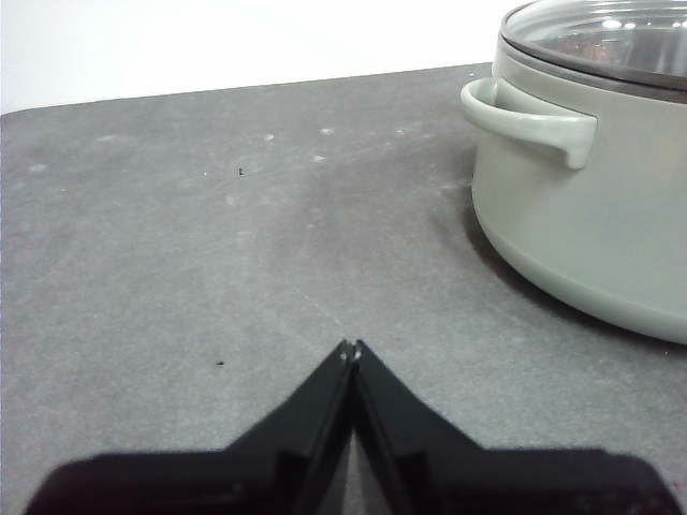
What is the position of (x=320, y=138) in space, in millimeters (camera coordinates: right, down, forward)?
(-33, -129, 526)

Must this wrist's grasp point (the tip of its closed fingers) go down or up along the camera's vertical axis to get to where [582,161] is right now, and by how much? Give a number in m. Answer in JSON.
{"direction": "up", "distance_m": 0.071}

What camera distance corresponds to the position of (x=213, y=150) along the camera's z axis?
0.513 meters

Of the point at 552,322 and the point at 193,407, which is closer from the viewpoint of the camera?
the point at 193,407

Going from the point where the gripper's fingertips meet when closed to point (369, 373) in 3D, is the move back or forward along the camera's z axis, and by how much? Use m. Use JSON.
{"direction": "back", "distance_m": 0.024}

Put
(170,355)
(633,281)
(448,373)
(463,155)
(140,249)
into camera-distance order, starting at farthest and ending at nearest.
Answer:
(463,155)
(140,249)
(170,355)
(448,373)
(633,281)

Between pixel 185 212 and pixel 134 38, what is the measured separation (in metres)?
0.367

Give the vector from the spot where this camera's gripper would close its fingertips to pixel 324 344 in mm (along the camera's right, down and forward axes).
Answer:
(-15, 23, 146)

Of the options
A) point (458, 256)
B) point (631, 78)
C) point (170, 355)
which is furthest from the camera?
point (458, 256)

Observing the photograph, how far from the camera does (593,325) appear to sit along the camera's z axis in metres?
0.280

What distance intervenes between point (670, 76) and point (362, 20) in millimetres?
560

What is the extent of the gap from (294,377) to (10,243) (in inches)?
10.98

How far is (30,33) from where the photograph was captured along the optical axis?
0.613 metres

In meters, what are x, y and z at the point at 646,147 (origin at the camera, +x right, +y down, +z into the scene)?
(0.121, -0.046, 0.201)

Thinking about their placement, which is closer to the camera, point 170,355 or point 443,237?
point 170,355

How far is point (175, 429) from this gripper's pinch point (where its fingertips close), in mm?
147

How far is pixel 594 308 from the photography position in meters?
0.257

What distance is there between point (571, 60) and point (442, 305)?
0.149m

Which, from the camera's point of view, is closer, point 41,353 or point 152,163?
point 41,353

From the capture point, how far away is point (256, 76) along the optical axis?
693mm

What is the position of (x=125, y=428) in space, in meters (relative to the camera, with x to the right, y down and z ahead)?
(-0.111, 0.084, 0.240)

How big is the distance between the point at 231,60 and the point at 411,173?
0.371 meters

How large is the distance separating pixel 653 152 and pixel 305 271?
0.212 meters

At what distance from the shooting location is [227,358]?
10.77 inches

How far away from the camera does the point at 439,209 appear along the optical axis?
15.47 inches

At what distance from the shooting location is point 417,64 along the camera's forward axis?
0.724m

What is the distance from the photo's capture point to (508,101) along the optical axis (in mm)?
255
